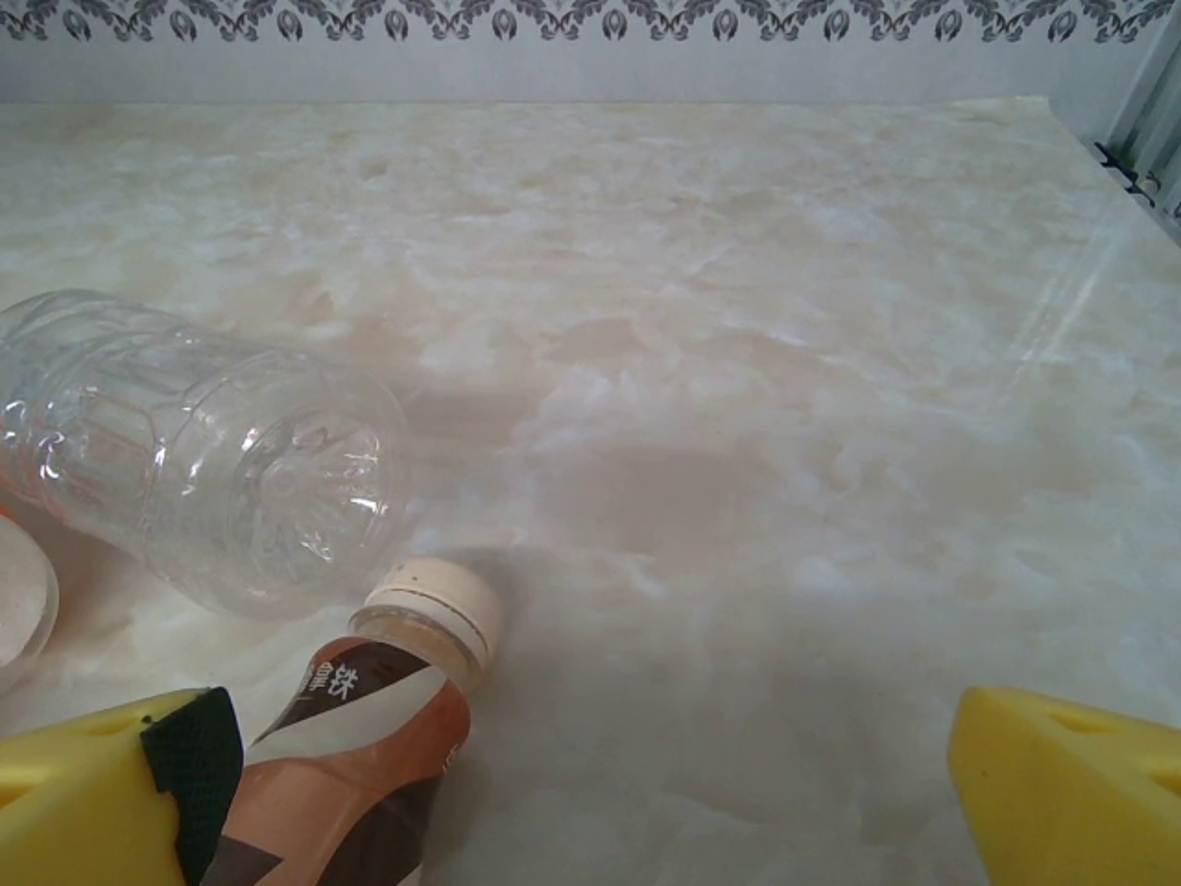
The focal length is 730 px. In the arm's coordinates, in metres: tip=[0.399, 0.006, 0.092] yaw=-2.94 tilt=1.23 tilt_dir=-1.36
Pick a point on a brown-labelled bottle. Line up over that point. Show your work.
Brown-labelled bottle: at (360, 739)
Where the gripper would land: below the image
Error right in the image: about -0.045 m
Error up in the image: about 0.016 m
Image right, in the arm's axes = (cos(yaw), sin(yaw)) = (cos(-2.94), sin(-2.94)) = (-0.980, -0.200)
Image up, in the arm's axes = (-sin(yaw), cos(yaw)) = (0.200, -0.980)
Move = error right * image right + error up * image up = -0.045 * (-0.980, -0.200) + 0.016 * (0.200, -0.980) = (0.047, -0.007) m
Goal = tip + move = (0.399, 0.006) + (0.047, -0.007) = (0.446, -0.001) m
Distance to move = sqrt(0.047^2 + (-0.007)^2) = 0.048 m
Lined up before the move (within 0.02 m)? 0.048 >= 0.02, so no
